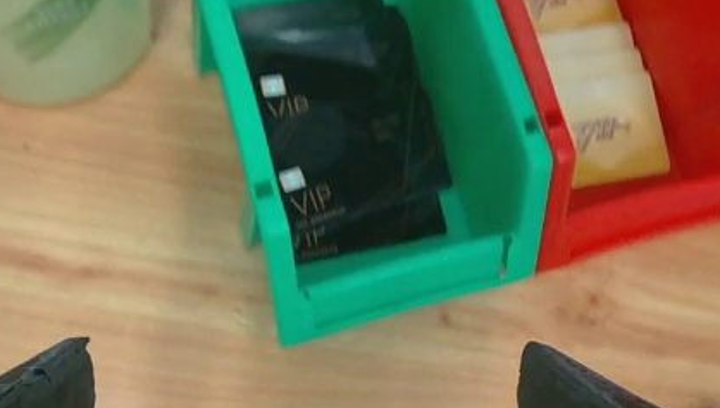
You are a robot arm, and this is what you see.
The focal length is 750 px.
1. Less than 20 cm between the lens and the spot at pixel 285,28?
no
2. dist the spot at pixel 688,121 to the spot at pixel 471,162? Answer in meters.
0.121 m
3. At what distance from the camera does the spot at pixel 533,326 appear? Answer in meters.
0.368 m
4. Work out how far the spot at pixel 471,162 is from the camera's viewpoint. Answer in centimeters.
35.2 cm
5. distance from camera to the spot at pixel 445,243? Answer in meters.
0.366 m
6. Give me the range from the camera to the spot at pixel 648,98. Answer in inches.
15.8 in
